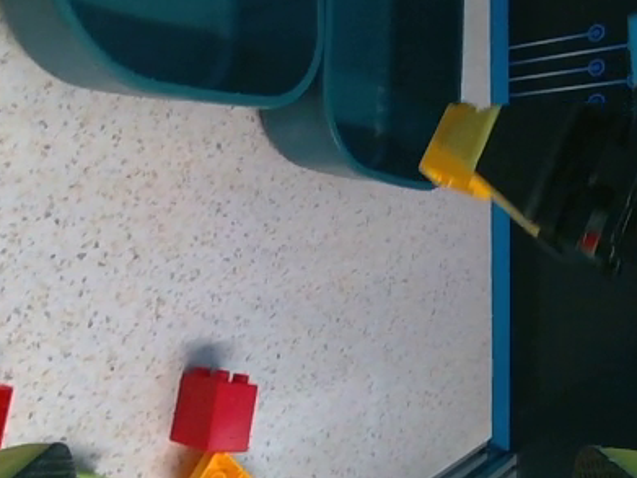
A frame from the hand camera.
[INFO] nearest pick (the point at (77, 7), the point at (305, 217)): The point at (77, 7).
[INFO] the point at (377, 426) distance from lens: 519 mm.
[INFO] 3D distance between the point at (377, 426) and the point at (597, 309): 318 mm.
